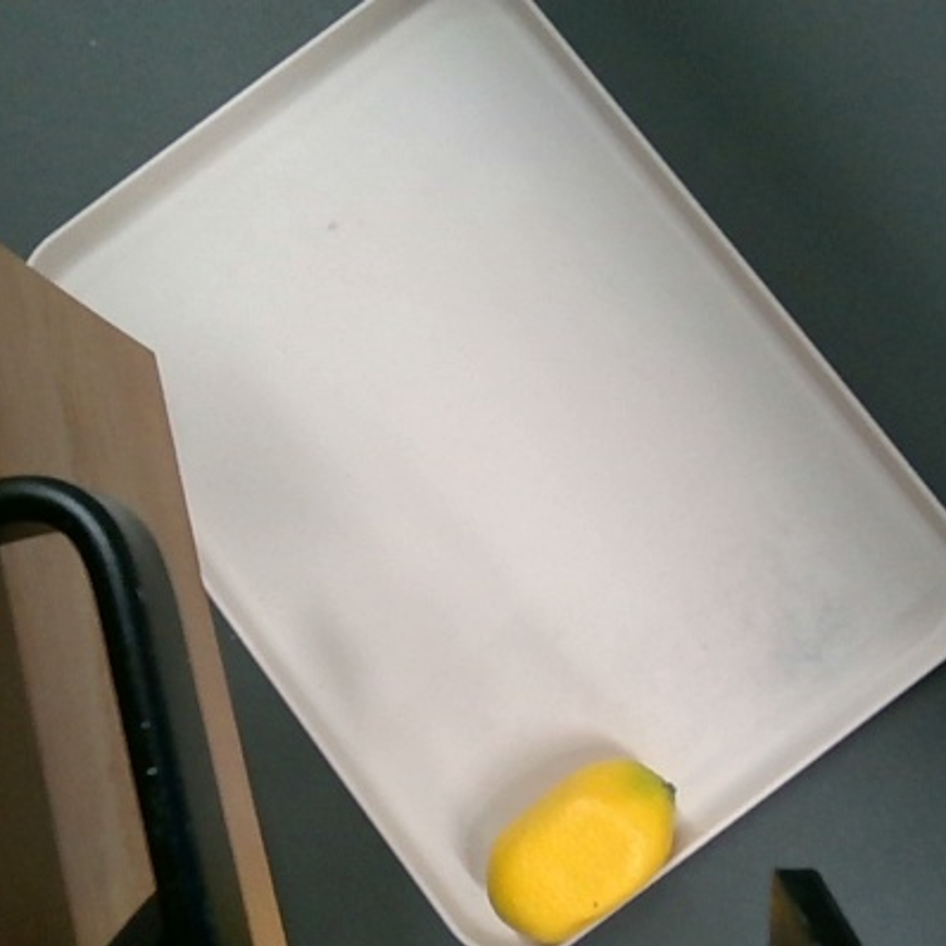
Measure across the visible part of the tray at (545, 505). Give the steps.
True size ≈ 38.5 cm
Edges: (234, 102), (757, 800)
Size in pixels = sqrt((757 - 234)^2 + (800 - 102)^2) = 872 px
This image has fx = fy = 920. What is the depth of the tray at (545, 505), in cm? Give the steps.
Distance = focal length * true size / size in pixels = 920 * 38.5 / 872 = 40.6 cm
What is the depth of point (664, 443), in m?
0.398
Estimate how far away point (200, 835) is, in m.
0.121
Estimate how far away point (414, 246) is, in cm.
40.7
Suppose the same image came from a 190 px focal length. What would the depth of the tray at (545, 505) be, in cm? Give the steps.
Distance = focal length * true size / size in pixels = 190 * 38.5 / 872 = 8.4 cm
